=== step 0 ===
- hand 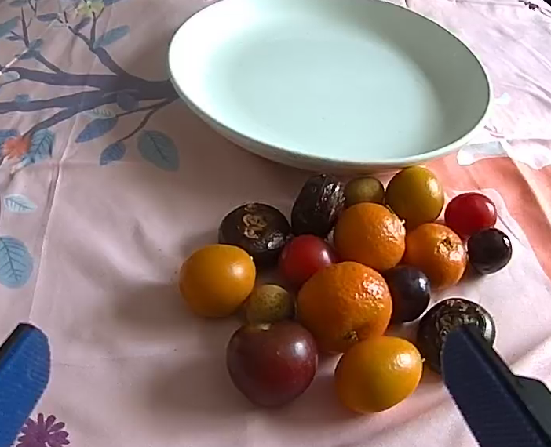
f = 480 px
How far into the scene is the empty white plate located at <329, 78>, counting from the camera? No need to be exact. 38 centimetres
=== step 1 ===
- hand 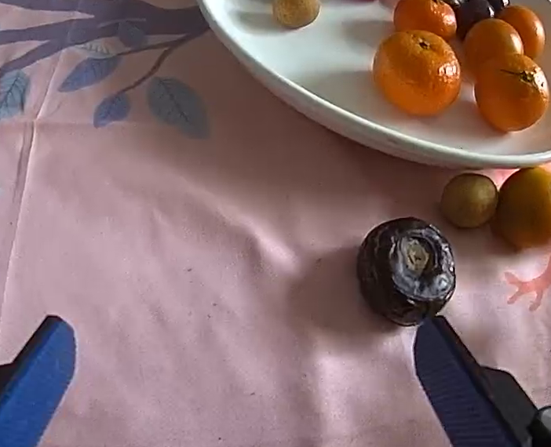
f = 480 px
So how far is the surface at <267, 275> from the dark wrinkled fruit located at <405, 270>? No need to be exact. 5 centimetres
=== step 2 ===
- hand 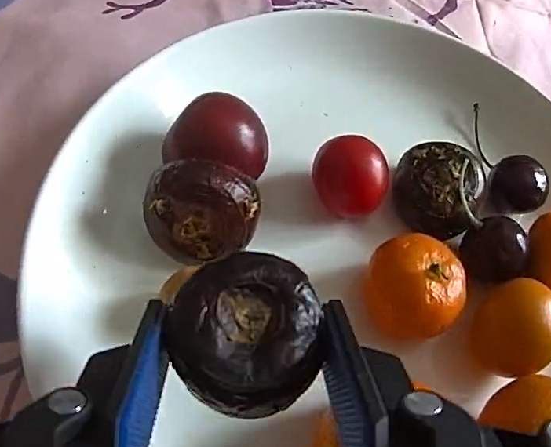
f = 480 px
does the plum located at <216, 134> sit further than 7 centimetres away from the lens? yes
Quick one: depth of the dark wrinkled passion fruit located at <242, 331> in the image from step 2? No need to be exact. 11 centimetres
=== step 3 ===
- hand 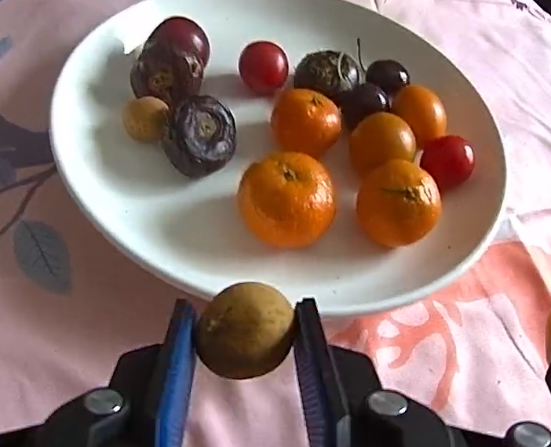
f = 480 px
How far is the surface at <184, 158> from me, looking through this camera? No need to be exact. 23 centimetres
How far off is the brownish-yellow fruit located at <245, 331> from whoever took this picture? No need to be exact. 11 centimetres
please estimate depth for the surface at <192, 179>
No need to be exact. 24 centimetres
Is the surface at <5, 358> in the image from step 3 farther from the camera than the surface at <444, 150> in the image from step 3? no
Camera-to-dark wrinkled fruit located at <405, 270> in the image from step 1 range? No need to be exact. 17 centimetres
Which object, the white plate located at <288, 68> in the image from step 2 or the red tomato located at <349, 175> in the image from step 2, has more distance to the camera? the white plate
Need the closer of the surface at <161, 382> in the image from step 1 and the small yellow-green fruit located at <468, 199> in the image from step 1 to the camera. the surface at <161, 382> in the image from step 1
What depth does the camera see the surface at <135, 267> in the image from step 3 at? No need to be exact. 22 centimetres
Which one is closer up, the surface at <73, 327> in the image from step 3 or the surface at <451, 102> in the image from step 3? the surface at <73, 327> in the image from step 3
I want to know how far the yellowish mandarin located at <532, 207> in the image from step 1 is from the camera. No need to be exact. 19 centimetres
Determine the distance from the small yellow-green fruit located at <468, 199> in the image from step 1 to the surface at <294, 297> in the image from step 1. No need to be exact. 8 centimetres
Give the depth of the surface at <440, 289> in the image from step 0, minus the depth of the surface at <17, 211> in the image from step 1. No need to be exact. 7 centimetres
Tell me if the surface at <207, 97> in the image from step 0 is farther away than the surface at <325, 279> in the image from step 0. yes
